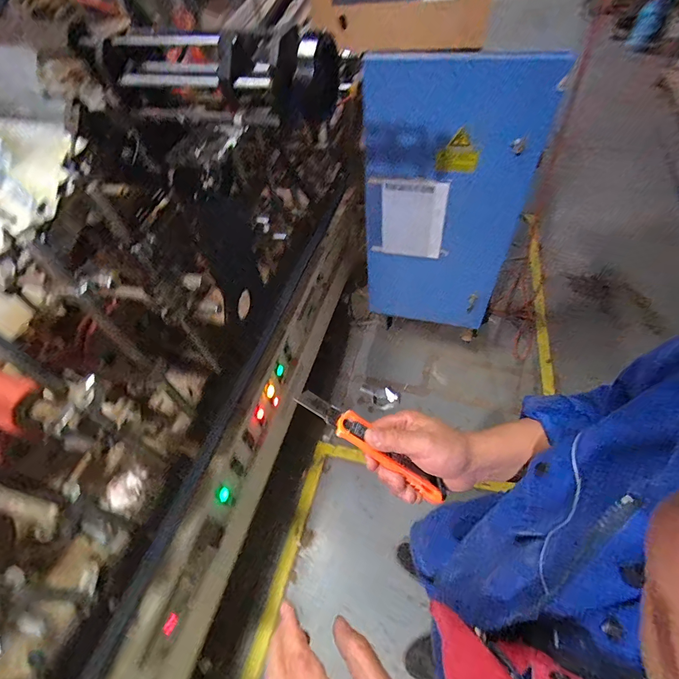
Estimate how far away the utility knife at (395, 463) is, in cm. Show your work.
Edges: (303, 393), (446, 498)
True size parallel to the image plane ≈ 19.0 cm
Apparent size = √((446 − 303)² + (498 − 393)²) = 177 px
Focal length ≈ 370 px
Depth = focal length × true size / apparent size = 370 × 19.0 / 177 = 39.7 cm
